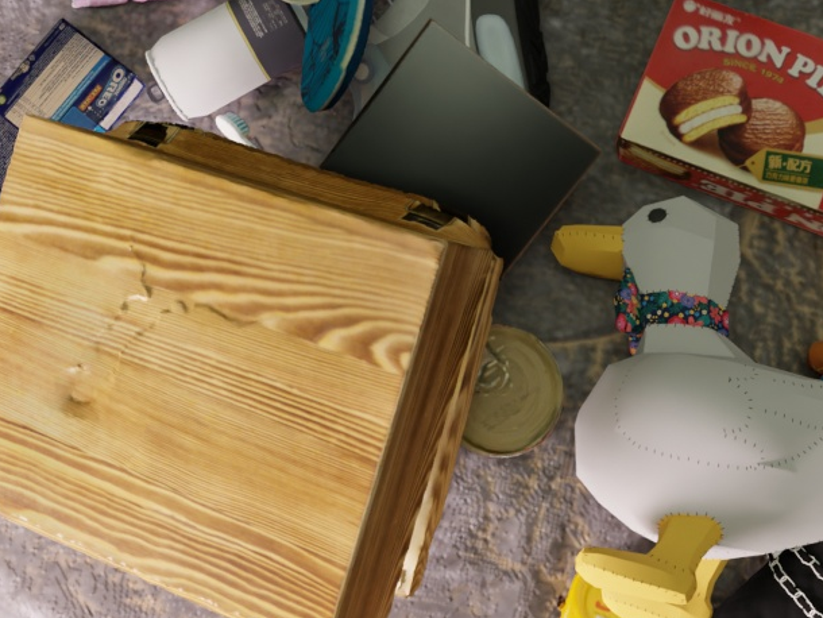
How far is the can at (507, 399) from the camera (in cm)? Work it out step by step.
Endpoints: (528, 332), (497, 456)
True size ≈ 8.6 cm
Apparent size = √((528 - 497)² + (456 - 332)²) = 128 px
Focal length ≈ 1240 px
Distance from the camera = focal length · true size / apparent size = 1240 · 8.6 / 128 = 83.3 cm
